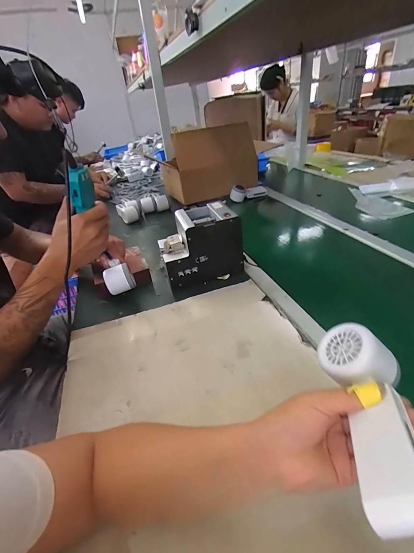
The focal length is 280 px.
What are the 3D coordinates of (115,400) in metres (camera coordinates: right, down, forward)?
(-0.139, 0.188, 0.421)

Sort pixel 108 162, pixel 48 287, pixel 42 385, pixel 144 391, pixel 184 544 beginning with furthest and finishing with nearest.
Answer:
pixel 108 162, pixel 42 385, pixel 48 287, pixel 144 391, pixel 184 544

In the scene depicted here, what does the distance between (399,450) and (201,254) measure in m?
0.484

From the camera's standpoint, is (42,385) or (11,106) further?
(11,106)

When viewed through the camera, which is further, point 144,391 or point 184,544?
point 144,391

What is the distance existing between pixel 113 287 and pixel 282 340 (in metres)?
0.361

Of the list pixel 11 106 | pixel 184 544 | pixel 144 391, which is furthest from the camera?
pixel 11 106

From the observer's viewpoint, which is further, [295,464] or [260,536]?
[260,536]

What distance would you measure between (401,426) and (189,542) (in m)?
0.234

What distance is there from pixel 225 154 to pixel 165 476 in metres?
1.077

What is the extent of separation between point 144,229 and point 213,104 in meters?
1.276

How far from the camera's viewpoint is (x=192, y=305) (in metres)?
0.598

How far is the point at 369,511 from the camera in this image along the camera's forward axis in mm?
168

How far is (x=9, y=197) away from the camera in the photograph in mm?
1154

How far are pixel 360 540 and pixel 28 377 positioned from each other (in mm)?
662

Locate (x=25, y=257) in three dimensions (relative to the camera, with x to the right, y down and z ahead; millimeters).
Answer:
(-513, -54, 783)

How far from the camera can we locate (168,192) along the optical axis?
143.7 cm

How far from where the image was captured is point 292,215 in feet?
5.542

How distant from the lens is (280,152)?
1.946m

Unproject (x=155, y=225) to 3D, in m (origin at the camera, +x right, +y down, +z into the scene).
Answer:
(-0.186, -0.184, 1.010)

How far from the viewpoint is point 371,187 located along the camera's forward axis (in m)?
1.043

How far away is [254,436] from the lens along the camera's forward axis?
0.761ft

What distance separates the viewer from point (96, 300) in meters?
0.637
